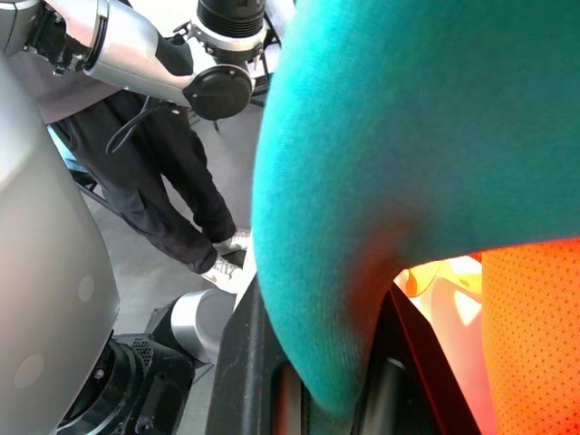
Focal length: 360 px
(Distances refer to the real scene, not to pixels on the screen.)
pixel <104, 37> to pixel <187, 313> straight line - 27.4 cm
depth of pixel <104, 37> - 27.8 cm
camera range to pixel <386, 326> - 6.5 cm
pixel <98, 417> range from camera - 24.5 cm
